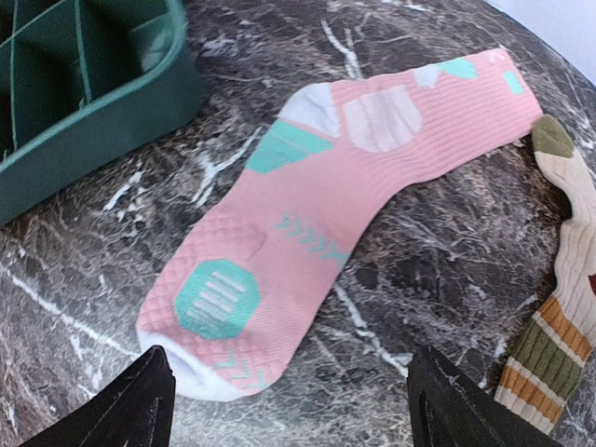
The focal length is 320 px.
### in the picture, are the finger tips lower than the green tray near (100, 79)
yes

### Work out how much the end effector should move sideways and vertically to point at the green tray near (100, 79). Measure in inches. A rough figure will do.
5 inches left, 4 inches up

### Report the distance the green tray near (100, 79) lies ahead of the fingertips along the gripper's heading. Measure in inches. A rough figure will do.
6 inches

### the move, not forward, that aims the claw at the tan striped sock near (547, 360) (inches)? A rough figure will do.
8 inches right, 3 inches down

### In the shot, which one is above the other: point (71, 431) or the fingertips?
the fingertips

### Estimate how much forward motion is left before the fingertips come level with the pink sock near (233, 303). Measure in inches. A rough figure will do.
3 inches

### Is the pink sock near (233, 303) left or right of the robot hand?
left

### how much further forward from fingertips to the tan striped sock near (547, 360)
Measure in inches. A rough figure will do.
2 inches

